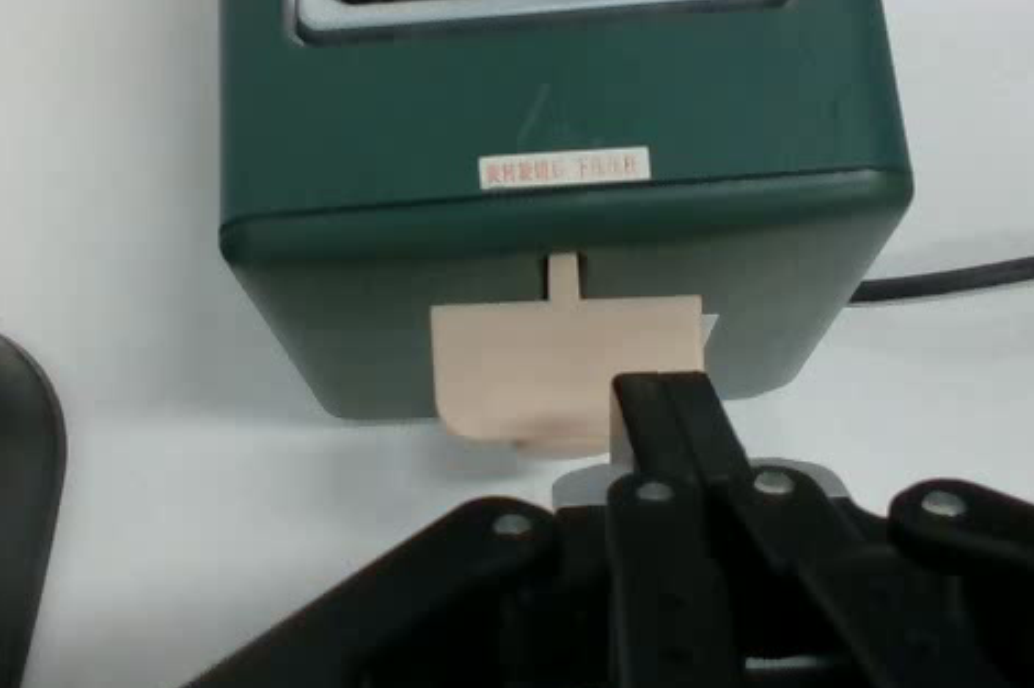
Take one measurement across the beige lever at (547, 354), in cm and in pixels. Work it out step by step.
Physical size ≈ 4.9 cm
Edge pixels: (432, 354), (702, 354)
Apparent size = 702 - 432 = 270 px
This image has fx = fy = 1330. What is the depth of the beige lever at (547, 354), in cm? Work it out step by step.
Depth = focal length × physical size / apparent size = 1330 × 4.9 / 270 = 24.1 cm
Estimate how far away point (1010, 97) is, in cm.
40.7
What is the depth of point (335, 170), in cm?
24.0
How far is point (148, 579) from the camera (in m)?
0.379
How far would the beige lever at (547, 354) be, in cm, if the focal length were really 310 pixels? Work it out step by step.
Depth = focal length × physical size / apparent size = 310 × 4.9 / 270 = 5.6 cm
